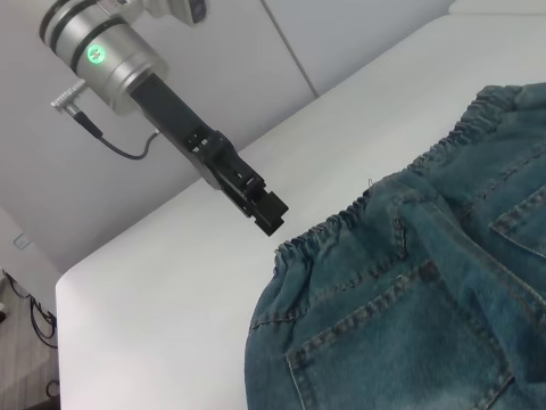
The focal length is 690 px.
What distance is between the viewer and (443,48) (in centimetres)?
82.0

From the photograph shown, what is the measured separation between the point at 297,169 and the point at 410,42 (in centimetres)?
27.9

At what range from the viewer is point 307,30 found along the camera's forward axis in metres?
0.91

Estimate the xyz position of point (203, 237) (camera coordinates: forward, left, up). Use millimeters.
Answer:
(742, 75, -35)

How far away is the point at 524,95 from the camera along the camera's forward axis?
0.57 metres

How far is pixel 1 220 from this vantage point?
187.7 cm

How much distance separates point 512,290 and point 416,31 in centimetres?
63.7

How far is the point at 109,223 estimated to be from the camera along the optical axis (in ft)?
3.06

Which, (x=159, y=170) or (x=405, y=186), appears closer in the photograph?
(x=405, y=186)

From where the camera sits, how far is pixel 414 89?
2.496 ft

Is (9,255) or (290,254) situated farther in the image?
(9,255)

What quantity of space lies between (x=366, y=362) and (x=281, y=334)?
8.3cm

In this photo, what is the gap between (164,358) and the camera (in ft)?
1.87

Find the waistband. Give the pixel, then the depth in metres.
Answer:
(322,237), 0.568 metres

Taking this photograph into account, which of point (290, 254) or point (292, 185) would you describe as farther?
point (292, 185)

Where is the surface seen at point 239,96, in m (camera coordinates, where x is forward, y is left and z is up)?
(0.918, 0.045, 0.145)

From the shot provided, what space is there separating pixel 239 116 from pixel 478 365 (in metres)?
0.61

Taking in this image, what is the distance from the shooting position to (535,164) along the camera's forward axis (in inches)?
19.69
